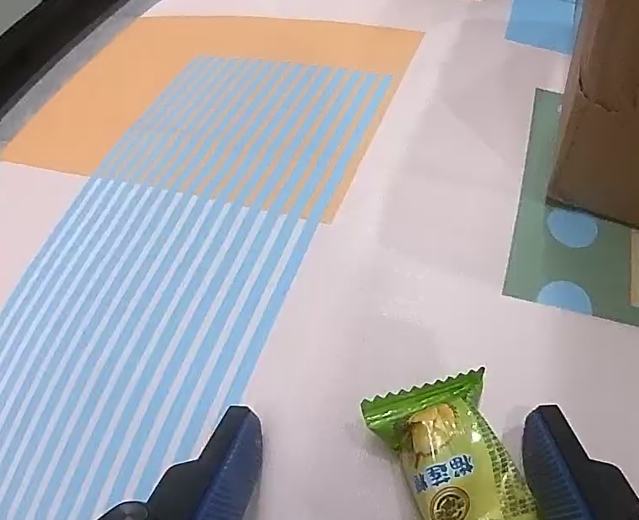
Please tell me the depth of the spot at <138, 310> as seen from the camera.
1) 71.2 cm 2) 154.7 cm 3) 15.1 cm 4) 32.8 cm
3
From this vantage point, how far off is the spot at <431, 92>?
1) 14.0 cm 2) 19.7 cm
2
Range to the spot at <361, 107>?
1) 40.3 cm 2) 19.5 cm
2
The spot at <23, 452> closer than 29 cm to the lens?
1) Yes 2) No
1
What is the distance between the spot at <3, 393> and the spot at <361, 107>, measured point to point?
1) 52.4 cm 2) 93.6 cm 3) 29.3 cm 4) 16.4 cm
4
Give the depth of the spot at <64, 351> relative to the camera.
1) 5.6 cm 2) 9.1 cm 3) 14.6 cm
3
